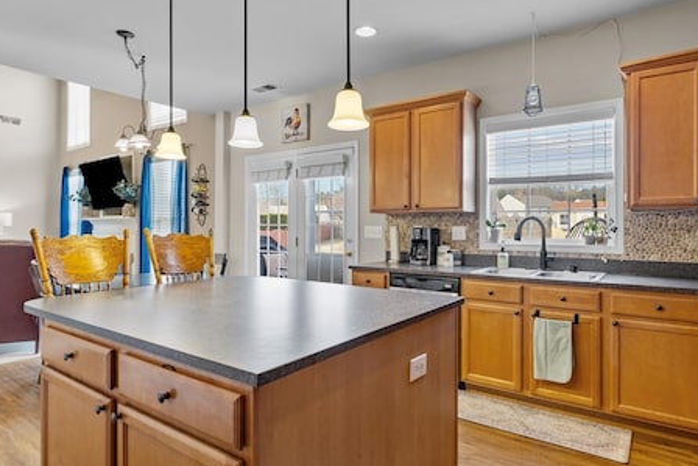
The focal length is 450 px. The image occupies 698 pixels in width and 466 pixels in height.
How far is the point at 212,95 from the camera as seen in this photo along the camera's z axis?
512 centimetres

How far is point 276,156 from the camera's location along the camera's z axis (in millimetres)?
5224

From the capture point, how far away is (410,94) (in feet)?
13.8

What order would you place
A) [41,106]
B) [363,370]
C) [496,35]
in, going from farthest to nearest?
[41,106] > [496,35] > [363,370]

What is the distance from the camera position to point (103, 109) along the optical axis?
7925mm

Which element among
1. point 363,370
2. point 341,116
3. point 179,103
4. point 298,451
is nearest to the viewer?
point 298,451

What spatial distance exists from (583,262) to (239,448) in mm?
2984

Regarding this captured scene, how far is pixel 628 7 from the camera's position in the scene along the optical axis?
2915mm

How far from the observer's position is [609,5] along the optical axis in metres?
2.89

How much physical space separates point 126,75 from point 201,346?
4110 mm

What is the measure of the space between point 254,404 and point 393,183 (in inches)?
122

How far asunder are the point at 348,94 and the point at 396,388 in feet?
4.20

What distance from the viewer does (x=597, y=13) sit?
9.86 feet

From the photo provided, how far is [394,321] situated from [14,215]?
981cm

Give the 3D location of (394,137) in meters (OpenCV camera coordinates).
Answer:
(0.41, -0.84, 3.89)

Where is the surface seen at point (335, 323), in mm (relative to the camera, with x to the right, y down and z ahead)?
(-40, 290, 1453)

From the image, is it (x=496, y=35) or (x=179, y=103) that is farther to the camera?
(x=179, y=103)

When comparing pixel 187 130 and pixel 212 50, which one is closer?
pixel 212 50

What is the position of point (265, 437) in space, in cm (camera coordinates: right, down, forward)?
(-19, 47, 106)

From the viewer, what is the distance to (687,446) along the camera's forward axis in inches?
97.7

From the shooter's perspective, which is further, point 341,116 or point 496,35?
point 496,35

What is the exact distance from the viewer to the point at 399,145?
3.87 metres

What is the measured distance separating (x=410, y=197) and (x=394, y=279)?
2.48 ft
